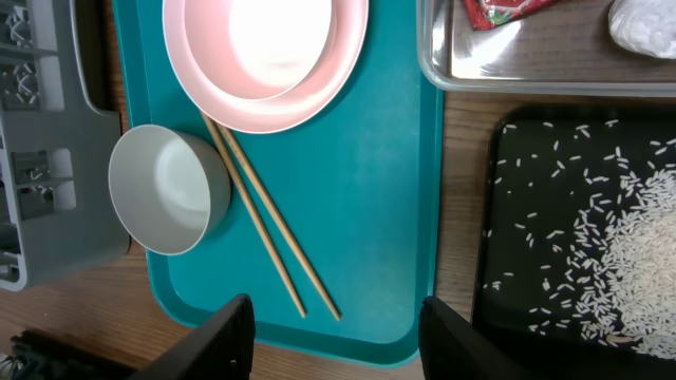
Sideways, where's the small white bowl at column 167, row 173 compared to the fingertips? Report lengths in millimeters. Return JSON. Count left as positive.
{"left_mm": 177}

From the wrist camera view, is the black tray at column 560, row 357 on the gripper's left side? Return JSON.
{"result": false}

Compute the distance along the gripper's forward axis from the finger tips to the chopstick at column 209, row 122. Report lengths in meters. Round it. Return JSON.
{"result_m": 0.25}

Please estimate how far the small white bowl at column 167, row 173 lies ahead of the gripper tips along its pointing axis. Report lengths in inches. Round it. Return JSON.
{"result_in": 10}

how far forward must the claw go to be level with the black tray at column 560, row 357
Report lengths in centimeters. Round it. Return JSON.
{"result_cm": 11}

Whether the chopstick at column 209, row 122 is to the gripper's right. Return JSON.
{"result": false}

